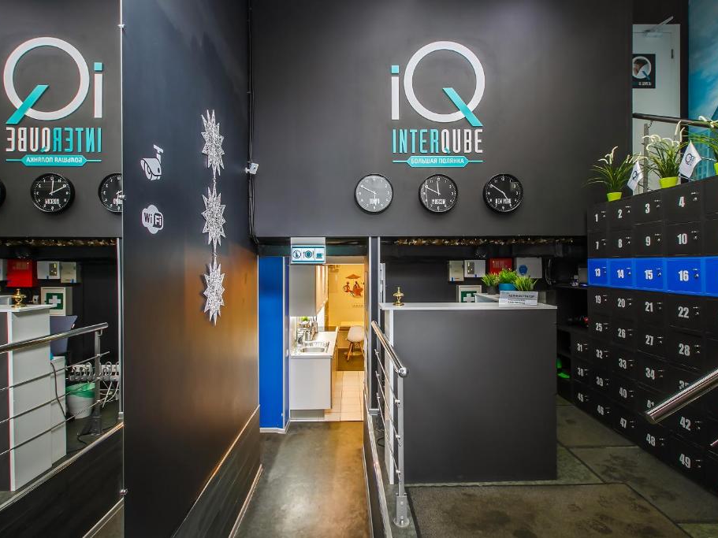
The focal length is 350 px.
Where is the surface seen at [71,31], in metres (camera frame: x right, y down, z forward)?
(-1.11, -0.92, 1.34)

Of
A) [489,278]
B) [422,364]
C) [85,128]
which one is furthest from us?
[489,278]

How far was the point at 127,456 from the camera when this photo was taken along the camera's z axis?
157 cm

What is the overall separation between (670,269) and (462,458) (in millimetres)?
2499

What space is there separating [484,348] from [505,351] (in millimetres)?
175

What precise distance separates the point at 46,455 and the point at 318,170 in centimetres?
315

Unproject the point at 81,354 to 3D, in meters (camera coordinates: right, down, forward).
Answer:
(-1.12, 0.34, 1.41)

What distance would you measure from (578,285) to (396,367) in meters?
3.75

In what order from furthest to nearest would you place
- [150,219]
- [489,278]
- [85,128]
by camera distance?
[489,278]
[150,219]
[85,128]

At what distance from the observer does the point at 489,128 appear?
12.6 ft

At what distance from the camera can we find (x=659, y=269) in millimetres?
3199

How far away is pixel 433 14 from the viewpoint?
12.5 feet

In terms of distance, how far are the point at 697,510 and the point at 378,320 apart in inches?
110

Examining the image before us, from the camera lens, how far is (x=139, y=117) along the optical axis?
65.1 inches

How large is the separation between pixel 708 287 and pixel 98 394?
4.13 meters

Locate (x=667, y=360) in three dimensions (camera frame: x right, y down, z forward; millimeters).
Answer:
(2776, 820, 3100)

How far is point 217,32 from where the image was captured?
285 cm

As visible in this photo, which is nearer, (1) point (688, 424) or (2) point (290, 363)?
(1) point (688, 424)

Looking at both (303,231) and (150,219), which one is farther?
(303,231)

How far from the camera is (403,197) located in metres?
3.86

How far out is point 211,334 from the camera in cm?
258

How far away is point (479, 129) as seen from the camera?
3832 mm

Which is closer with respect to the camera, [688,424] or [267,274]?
[688,424]
